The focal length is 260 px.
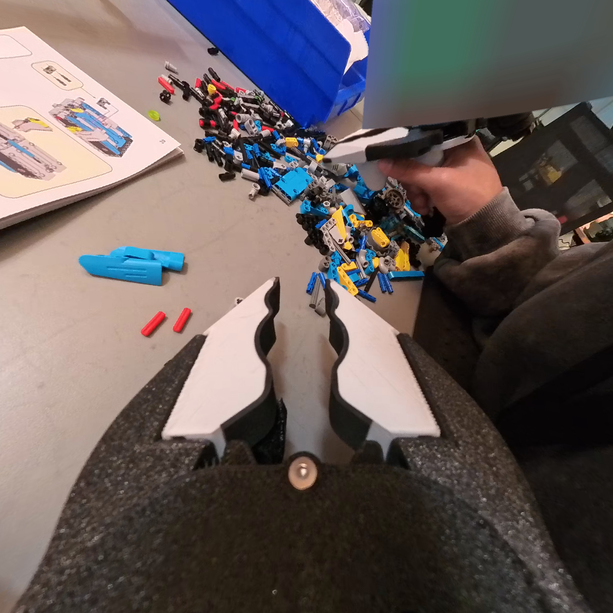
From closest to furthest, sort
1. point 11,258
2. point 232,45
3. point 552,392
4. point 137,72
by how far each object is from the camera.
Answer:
point 11,258
point 552,392
point 137,72
point 232,45

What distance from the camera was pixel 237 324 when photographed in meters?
0.099

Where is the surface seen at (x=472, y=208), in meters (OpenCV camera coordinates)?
(0.171, -0.101, 0.265)

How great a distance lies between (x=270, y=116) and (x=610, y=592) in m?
0.446

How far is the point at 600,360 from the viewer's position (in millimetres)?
161

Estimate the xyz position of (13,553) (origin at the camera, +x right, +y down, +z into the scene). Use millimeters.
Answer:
(-105, 88, 92)

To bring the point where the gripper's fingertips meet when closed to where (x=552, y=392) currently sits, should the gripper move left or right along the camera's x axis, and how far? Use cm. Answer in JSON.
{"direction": "right", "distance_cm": 16.7}

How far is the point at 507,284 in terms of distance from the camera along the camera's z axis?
0.278 m

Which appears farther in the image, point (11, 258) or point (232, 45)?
point (232, 45)

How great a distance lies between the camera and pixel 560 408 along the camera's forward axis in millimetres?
167

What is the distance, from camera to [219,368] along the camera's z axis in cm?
7.9

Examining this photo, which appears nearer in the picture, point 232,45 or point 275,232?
point 275,232

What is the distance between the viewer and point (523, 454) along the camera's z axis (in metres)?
0.177

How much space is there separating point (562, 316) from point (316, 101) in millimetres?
340

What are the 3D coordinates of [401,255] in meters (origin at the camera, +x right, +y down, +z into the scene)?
(0.122, -0.066, 0.329)

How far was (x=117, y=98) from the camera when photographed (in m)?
0.198

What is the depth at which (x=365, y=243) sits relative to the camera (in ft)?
0.947

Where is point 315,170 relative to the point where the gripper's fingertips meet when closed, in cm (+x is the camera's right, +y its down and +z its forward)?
(1.0, -14.6, 15.2)

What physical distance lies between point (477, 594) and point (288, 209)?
26.7cm

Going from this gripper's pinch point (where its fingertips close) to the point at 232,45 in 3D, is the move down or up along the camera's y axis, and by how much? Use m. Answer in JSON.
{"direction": "up", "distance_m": 0.307}

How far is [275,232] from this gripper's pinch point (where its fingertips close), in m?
0.103

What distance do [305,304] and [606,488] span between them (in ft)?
0.683

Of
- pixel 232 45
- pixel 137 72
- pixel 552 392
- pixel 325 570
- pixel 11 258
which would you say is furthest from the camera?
pixel 232 45

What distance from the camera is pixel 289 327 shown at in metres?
0.198

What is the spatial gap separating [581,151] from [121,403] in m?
1.503

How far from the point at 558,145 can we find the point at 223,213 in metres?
1.417
